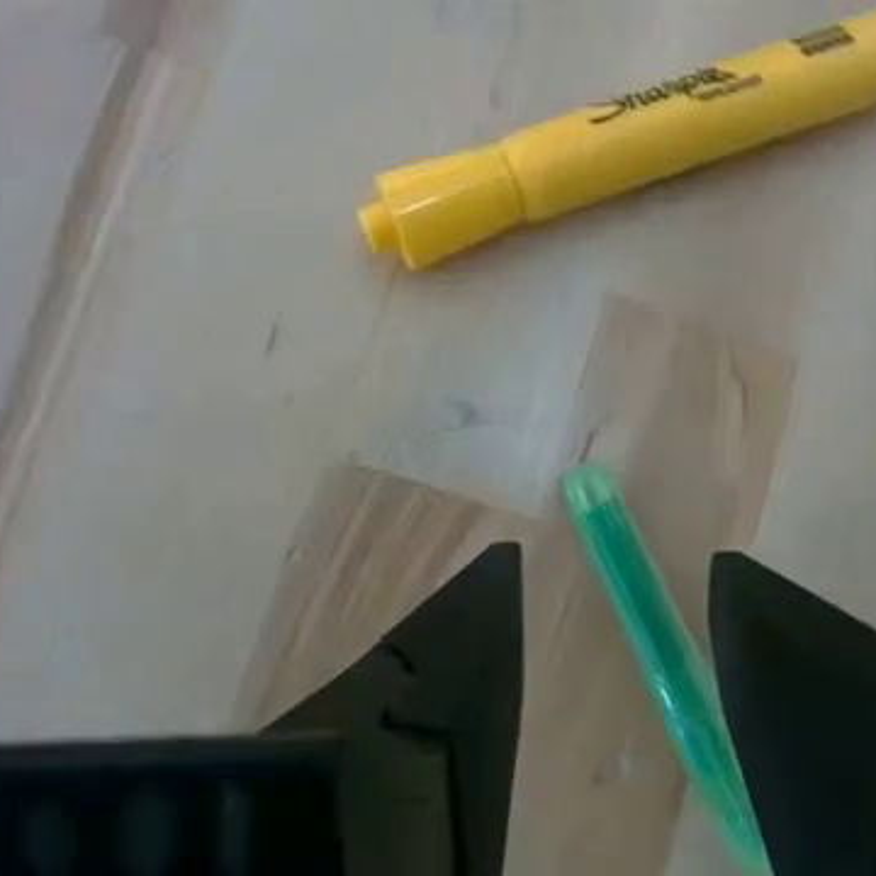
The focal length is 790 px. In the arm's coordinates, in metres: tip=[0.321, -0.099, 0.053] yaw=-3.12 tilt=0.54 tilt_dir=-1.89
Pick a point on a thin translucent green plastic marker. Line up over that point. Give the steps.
Thin translucent green plastic marker: at (658, 658)
Spot straight below the gripper: (569, 579)
Error right in the image ≈ 0.016 m
Error up in the image ≈ -0.014 m
Image right, in the arm's axes = (cos(yaw), sin(yaw)) = (cos(-3.12), sin(-3.12)) = (-1.000, -0.022)
Image up, in the arm's axes = (-sin(yaw), cos(yaw)) = (0.022, -1.000)
Move = error right * image right + error up * image up = 0.016 * (-1.000, -0.022) + (-0.014) * (0.022, -1.000) = (-0.016, 0.014) m
Target = tip + move = (0.321, -0.099) + (-0.016, 0.014) = (0.305, -0.085) m
Length of the move = sqrt((-0.016)^2 + 0.014^2) = 0.021 m
Lined up already (within 0.02 m)? 0.021 >= 0.02, so no
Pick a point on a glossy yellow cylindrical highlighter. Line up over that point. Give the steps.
Glossy yellow cylindrical highlighter: at (650, 127)
Spot straight below the gripper: (569, 579)
Error right in the image ≈ 0.012 m
Error up in the image ≈ 0.080 m
Image right, in the arm's axes = (cos(yaw), sin(yaw)) = (cos(-3.12), sin(-3.12)) = (-1.000, -0.022)
Image up, in the arm's axes = (-sin(yaw), cos(yaw)) = (0.022, -1.000)
Move = error right * image right + error up * image up = 0.012 * (-1.000, -0.022) + 0.080 * (0.022, -1.000) = (-0.010, -0.080) m
Target = tip + move = (0.321, -0.099) + (-0.010, -0.080) = (0.311, -0.179) m
Length of the move = sqrt((-0.010)^2 + (-0.080)^2) = 0.081 m
Lined up already (within 0.02 m)? 0.081 >= 0.02, so no
